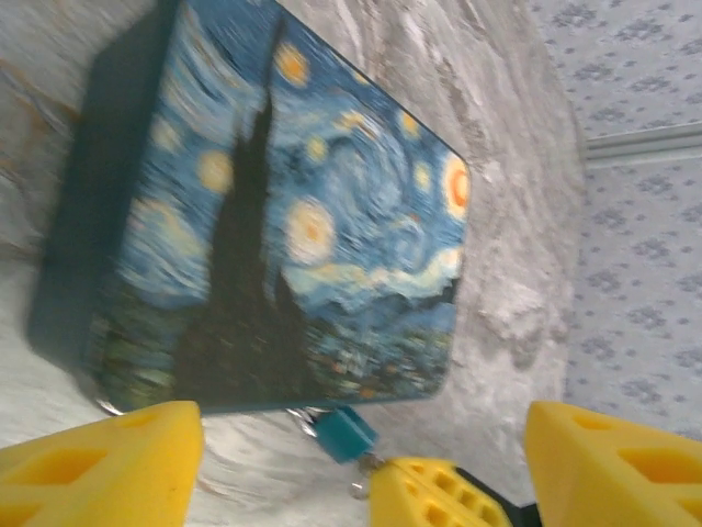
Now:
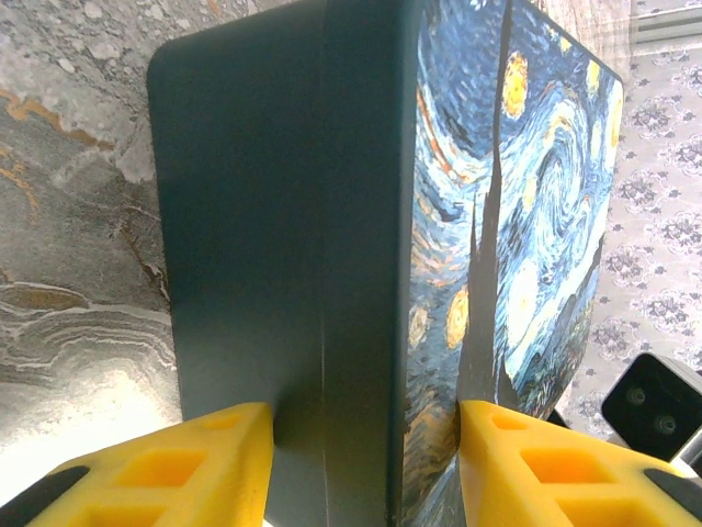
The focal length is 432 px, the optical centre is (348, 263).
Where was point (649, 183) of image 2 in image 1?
[615, 273]
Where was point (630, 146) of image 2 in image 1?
[594, 241]
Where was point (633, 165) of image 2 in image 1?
[599, 258]
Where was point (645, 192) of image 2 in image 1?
[612, 281]
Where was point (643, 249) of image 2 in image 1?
[615, 333]
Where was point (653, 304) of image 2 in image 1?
[630, 385]
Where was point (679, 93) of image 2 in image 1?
[631, 199]
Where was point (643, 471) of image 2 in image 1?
on the gripper
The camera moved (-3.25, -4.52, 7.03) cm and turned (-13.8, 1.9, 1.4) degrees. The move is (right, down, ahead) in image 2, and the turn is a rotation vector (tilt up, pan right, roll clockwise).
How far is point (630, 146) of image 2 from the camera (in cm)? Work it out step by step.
In image 1: (594, 241)
Lens distortion: small
Corrected for the turn = (594, 241) rotated by (13.8, -1.9, -1.4) degrees = (584, 129)
Parallax in x = 584 - 630 = -46 px
Pixels from centre = 584 - 348 = 236 px
Depth = (focal length * move right - pixels from centre * move ahead) / parallax = (432 * (-3.25) - 236 * 7.03) / (-46) = (-1404 - 1659.08) / (-46) = -3063.08 / (-46) = 66.6 cm
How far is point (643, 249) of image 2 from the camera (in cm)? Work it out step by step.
In image 1: (615, 333)
Lens distortion: small
Corrected for the turn = (615, 333) rotated by (13.8, -1.9, -1.4) degrees = (594, 222)
Parallax in x = 594 - 643 = -49 px
Pixels from centre = 594 - 348 = 246 px
Depth = (focal length * move right - pixels from centre * move ahead) / parallax = (432 * (-3.25) - 246 * 7.03) / (-49) = (-1404 - 1729.38) / (-49) = -3133.38 / (-49) = 63.9 cm
